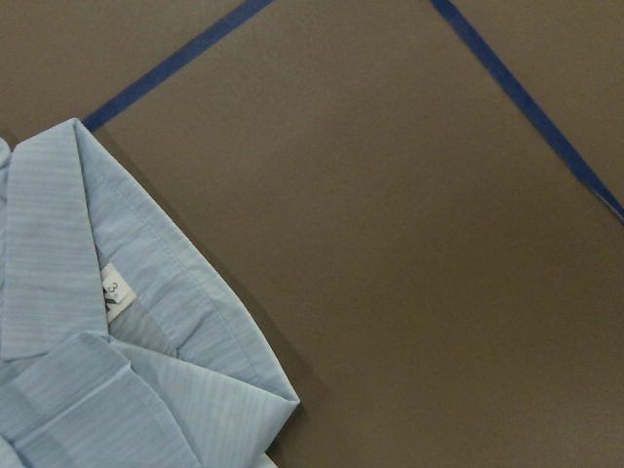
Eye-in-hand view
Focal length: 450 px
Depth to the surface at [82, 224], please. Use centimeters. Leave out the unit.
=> 25.2
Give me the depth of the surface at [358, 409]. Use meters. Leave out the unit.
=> 0.242
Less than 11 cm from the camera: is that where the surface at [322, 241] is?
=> no
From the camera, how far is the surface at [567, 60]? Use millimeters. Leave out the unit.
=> 258
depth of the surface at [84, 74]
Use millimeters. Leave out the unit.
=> 263
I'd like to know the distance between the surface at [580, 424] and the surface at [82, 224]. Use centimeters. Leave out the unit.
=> 29.1
